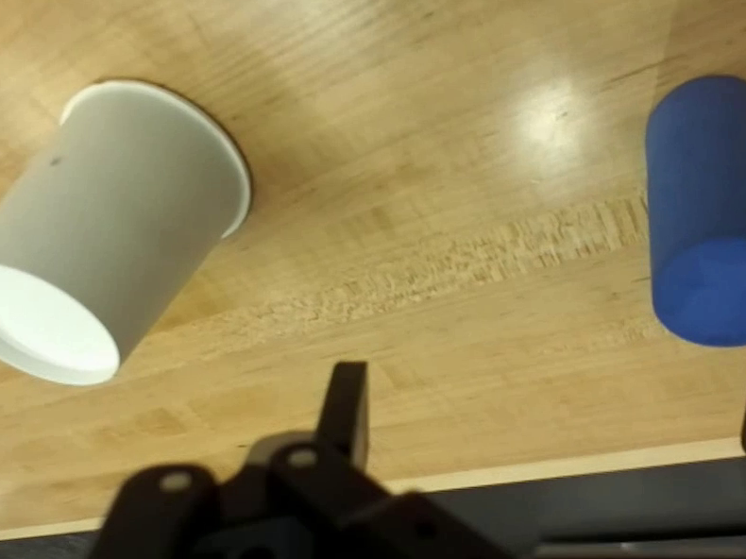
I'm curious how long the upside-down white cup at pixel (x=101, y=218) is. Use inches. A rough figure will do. 4 in
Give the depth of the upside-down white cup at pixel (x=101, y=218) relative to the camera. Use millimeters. 218 mm
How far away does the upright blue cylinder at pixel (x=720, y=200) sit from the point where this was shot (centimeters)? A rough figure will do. 17 cm
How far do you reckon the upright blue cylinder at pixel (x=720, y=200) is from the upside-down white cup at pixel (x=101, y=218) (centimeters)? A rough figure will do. 18 cm
